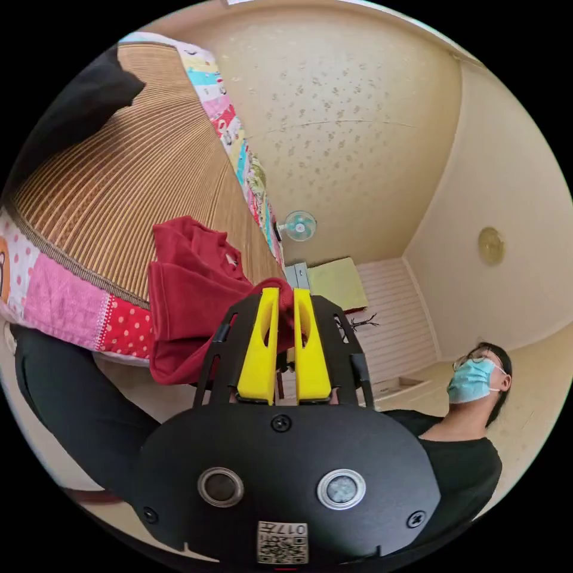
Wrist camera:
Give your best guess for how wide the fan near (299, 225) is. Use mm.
413
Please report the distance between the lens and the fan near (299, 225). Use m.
2.071
